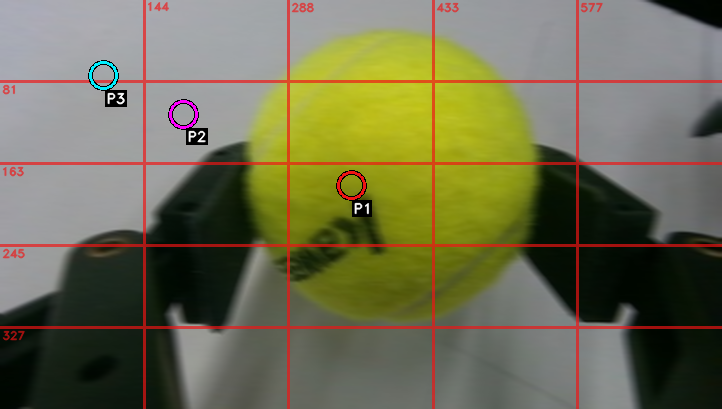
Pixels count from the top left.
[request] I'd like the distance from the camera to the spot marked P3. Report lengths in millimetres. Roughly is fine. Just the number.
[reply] 148
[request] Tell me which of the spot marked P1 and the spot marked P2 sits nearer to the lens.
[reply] spot marked P1
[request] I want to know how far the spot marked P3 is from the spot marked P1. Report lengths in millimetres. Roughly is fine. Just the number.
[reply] 131
